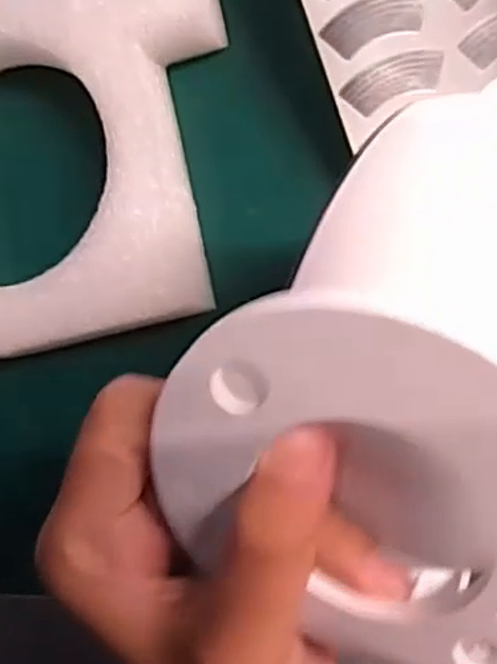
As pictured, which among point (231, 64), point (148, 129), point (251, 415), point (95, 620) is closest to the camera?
point (251, 415)

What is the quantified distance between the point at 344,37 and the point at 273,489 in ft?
0.617

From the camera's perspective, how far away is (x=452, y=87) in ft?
0.933

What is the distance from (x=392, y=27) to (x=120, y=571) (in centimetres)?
20.8

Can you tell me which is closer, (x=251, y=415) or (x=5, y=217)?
(x=251, y=415)

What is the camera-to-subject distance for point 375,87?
0.285 m

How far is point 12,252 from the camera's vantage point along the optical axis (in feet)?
1.263

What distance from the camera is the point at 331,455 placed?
15.6cm

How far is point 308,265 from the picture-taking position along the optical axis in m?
0.165

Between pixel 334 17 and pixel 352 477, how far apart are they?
0.591 ft

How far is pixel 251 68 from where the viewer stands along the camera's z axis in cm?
33.9

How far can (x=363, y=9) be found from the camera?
0.276 metres

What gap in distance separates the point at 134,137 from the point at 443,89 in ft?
0.379

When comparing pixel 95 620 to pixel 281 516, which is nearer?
pixel 281 516

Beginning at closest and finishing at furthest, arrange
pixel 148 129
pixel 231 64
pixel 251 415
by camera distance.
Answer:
pixel 251 415
pixel 148 129
pixel 231 64

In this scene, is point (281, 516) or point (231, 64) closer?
point (281, 516)

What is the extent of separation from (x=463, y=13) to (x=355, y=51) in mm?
40

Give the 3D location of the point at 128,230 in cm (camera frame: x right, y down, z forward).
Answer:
(-4.5, -3.8, 29.9)

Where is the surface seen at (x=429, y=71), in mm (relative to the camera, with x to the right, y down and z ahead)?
(66, -94, 283)

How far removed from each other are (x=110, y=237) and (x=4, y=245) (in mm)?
104

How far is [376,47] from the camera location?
0.281m

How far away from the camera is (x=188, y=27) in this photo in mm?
310

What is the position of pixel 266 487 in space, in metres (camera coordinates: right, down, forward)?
(0.004, 0.031, 0.152)
